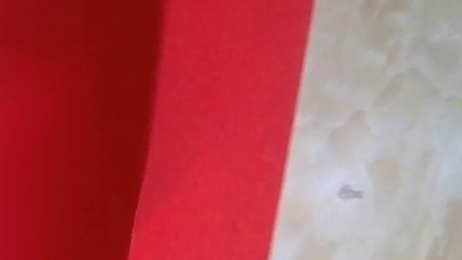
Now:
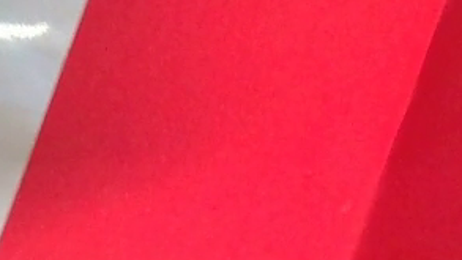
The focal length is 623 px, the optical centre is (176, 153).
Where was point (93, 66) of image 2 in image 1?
out of view
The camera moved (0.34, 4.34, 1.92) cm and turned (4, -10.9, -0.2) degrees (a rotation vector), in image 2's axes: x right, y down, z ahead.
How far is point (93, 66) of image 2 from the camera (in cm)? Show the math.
In image 1: out of view, so can't triangulate
Depth by eye: about 13.6 cm
